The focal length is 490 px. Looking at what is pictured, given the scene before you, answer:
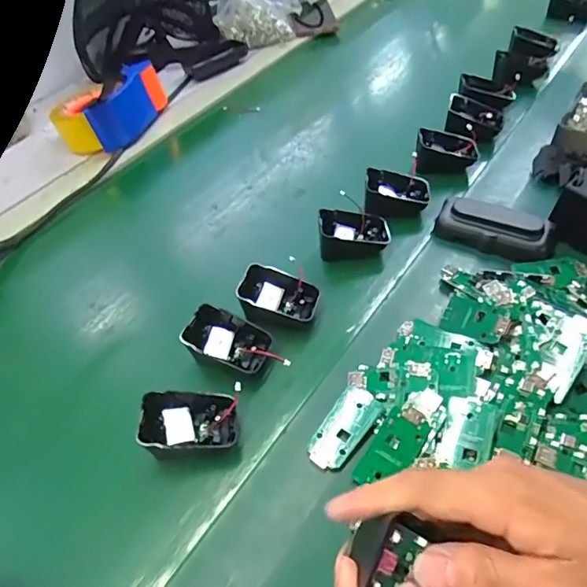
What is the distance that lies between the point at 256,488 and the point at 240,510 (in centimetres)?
1.7

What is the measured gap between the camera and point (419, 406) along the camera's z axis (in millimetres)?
348

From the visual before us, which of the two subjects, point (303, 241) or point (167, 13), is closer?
point (303, 241)

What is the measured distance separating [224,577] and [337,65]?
0.844 meters

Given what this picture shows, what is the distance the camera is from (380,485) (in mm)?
230

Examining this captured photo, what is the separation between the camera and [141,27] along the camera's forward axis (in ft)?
2.881

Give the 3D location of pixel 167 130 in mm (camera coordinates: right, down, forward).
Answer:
(-188, -245, 742)

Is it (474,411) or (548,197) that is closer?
(474,411)

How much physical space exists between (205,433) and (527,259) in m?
0.323

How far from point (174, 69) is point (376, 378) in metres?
0.650

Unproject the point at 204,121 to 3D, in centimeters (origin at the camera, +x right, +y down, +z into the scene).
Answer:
(-13.3, -25.7, 73.8)

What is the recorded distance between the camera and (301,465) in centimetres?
34.6

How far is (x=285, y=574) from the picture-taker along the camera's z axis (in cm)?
30.0

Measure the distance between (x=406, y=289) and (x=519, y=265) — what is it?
10.5 cm

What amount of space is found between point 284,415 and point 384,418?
0.265 feet

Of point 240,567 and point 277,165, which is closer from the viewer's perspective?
point 240,567

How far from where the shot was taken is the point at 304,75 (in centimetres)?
88.7

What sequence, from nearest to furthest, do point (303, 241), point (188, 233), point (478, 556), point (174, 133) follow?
1. point (478, 556)
2. point (303, 241)
3. point (174, 133)
4. point (188, 233)

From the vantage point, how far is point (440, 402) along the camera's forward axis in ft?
1.134

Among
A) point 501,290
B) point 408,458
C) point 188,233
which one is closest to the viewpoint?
point 408,458

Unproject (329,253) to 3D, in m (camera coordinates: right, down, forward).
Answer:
(0.036, -0.040, 0.493)

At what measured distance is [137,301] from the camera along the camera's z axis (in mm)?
852

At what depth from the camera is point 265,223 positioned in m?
0.559
